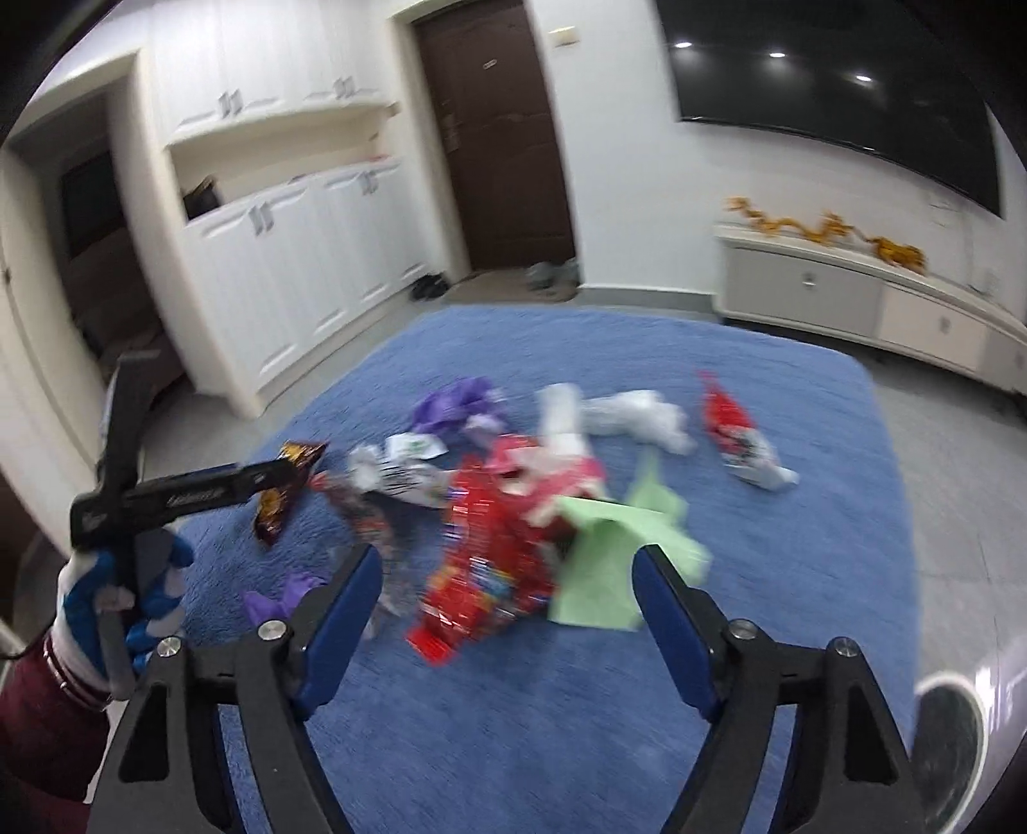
Operator: If you slide a sheet of paper up over the printed photo from its bottom edge, which of the red foil wrapper at [488, 565] or the red-and-white wrapper at [739, 437] gets hidden first?
Robot: the red foil wrapper
Operator: Looking at a see-through print of this image from behind, is the red-and-white wrapper at [739, 437] to the right or left of the red foil wrapper at [488, 565]?
Robot: left
Operator: Knock the red foil wrapper at [488, 565] into the red-and-white wrapper at [739, 437]: which way does the red-and-white wrapper at [739, 437] go on camera, right or left?
Robot: right
